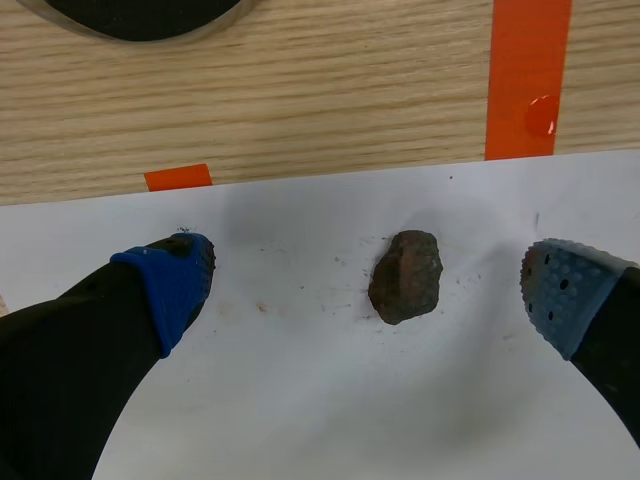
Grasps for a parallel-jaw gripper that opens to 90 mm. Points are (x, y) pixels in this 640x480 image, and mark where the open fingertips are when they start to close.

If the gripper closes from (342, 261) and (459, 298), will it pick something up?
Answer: Yes

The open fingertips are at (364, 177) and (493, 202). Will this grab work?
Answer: No

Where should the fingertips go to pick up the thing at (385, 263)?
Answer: [[343, 259], [463, 288]]

